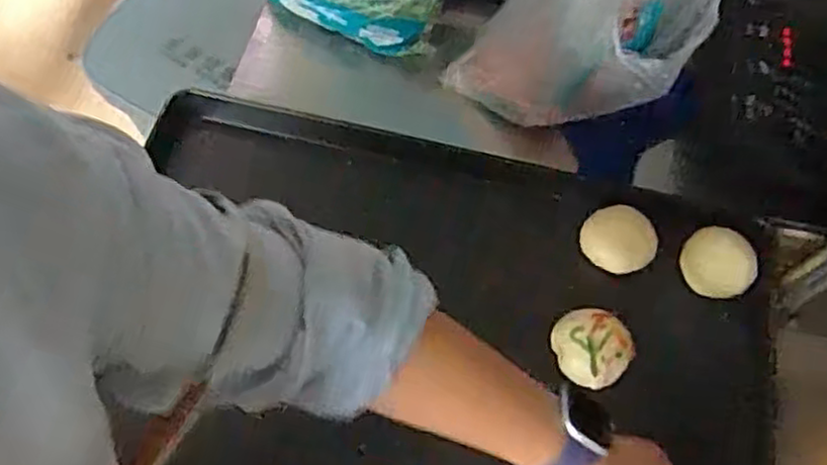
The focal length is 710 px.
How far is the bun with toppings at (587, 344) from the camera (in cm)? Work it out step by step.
Endpoints: (551, 349), (635, 349)
True size ≈ 7.3 cm
Size in pixels = 635 - 551 = 84 px
Distance = focal length × true size / size in pixels = 710 × 7.3 / 84 = 61.7 cm
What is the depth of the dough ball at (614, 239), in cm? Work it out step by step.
Endpoints: (578, 240), (658, 240)
True size ≈ 7.5 cm
Size in pixels = 658 - 578 = 80 px
Distance = focal length × true size / size in pixels = 710 × 7.5 / 80 = 66.6 cm
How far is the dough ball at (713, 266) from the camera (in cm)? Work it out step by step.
Endpoints: (678, 262), (758, 262)
True size ≈ 7.4 cm
Size in pixels = 758 - 678 = 80 px
Distance = focal length × true size / size in pixels = 710 × 7.4 / 80 = 65.7 cm
